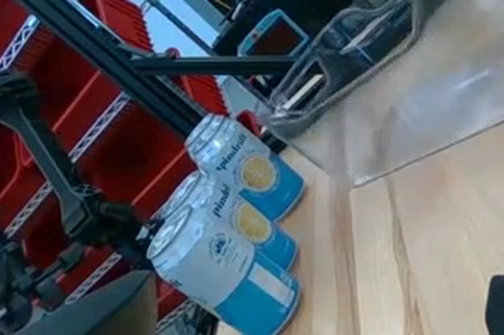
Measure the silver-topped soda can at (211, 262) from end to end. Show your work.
Real size ~ 12.6 cm
Endpoints: (162, 227), (288, 318)
Size in the image = sqrt((288 - 162)**2 + (318 - 227)**2) = 155 px
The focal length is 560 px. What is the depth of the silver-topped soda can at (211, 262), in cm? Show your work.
Depth = focal length * real size / size in the image = 560 * 12.6 / 155 = 45.5 cm
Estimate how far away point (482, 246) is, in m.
0.334
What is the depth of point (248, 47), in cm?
337.7
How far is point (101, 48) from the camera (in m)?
0.759
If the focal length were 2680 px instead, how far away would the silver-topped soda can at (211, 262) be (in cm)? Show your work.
Depth = focal length * real size / size in the image = 2680 * 12.6 / 155 = 217.9 cm
